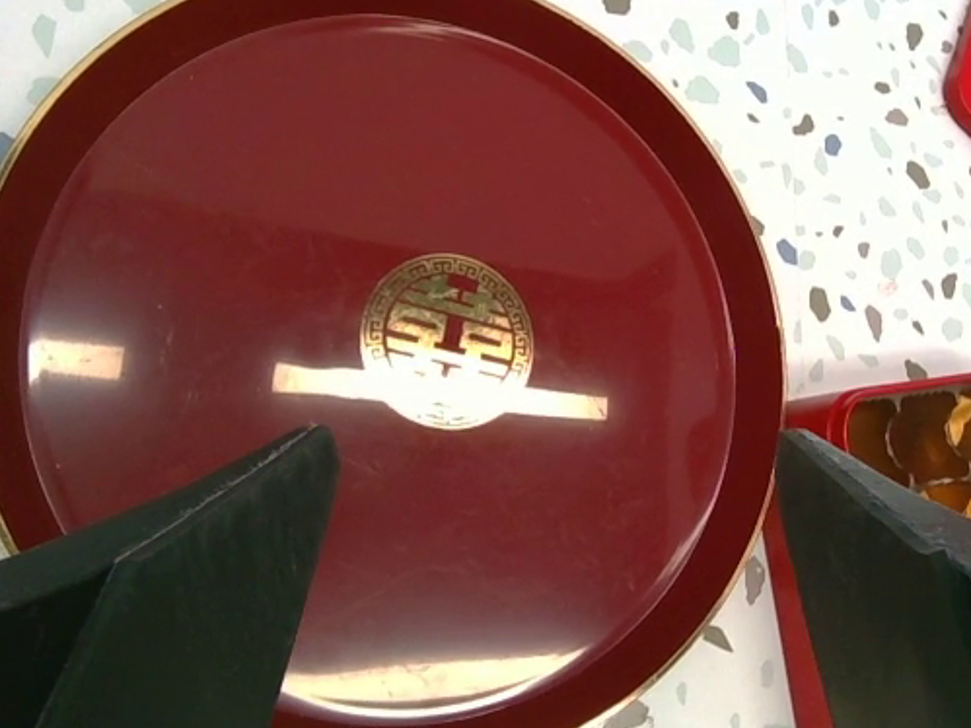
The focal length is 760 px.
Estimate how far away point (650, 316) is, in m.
0.35
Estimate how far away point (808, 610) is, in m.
0.13
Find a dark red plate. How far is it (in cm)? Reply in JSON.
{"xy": [370, 199], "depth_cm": 29.8}
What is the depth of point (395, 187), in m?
0.30
